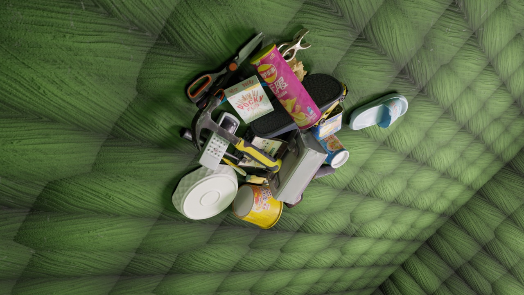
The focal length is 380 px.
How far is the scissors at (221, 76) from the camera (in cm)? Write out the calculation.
Opposite edges: (187, 97), (264, 36)
Real span across the line of sight ≈ 22.8 cm
Span in the image = √((264 - 187)² + (97 - 36)²) = 98 px
Distance = focal length · real span / span in the image = 380 · 22.8 / 98 = 88.4 cm
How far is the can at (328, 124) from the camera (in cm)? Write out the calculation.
Opposite edges: (313, 135), (343, 109)
Real span across the line of sight ≈ 12.1 cm
Span in the image = √((343 - 313)² + (135 - 109)²) = 40 px
Distance = focal length · real span / span in the image = 380 · 12.1 / 40 = 115.0 cm
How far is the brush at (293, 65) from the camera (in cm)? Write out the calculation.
Opposite edges: (222, 103), (300, 61)
Real span across the line of sight ≈ 22.4 cm
Span in the image = √((300 - 222)² + (103 - 61)²) = 89 px
Distance = focal length · real span / span in the image = 380 · 22.4 / 89 = 95.6 cm
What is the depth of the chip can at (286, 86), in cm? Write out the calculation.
Opposite edges: (260, 50), (312, 126)
Real span across the line of sight ≈ 21.9 cm
Span in the image = √((312 - 260)² + (126 - 50)²) = 92 px
Distance = focal length · real span / span in the image = 380 · 21.9 / 92 = 90.5 cm
